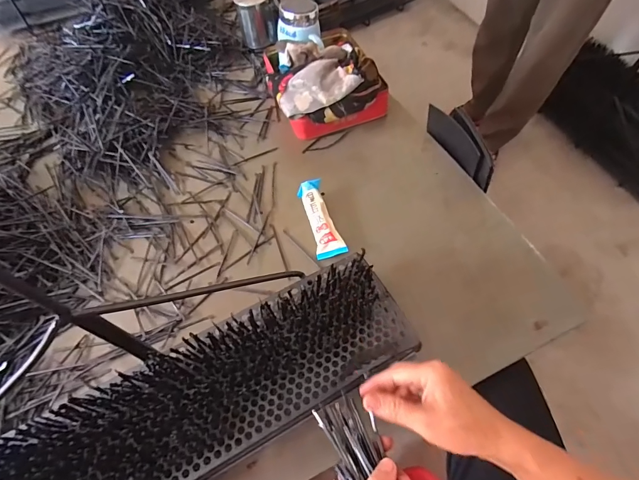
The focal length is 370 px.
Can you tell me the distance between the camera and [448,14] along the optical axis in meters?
1.920

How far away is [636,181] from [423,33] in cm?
116.0

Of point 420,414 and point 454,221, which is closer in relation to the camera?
point 420,414

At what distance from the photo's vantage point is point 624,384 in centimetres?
101.6

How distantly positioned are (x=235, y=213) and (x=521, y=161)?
3.622ft

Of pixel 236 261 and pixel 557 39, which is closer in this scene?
pixel 236 261

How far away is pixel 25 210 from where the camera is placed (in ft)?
2.192

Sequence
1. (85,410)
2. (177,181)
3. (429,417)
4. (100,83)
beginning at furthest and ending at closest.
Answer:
(100,83) > (177,181) > (85,410) > (429,417)

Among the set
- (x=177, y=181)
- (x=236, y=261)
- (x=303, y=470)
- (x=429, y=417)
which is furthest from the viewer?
(x=177, y=181)

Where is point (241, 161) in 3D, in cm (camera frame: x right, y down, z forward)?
(-14.9, -15.1, 70.1)

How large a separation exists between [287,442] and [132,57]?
0.831m

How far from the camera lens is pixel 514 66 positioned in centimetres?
119.1

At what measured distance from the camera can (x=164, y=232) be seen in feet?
2.048

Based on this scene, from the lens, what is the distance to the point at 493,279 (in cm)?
55.2

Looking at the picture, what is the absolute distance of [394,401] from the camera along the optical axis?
34.0cm

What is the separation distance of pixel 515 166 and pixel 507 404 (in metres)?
1.027

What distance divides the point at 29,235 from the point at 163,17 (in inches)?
22.54

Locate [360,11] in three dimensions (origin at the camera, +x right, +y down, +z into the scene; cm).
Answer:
(21.5, -119.2, 191.0)

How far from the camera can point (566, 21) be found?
912 millimetres

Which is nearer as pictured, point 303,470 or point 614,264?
point 303,470

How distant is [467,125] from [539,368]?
775 millimetres

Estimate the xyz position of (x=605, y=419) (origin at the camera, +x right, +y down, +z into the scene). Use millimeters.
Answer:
(769, 482, 983)

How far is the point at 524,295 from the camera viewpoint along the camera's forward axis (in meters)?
0.548
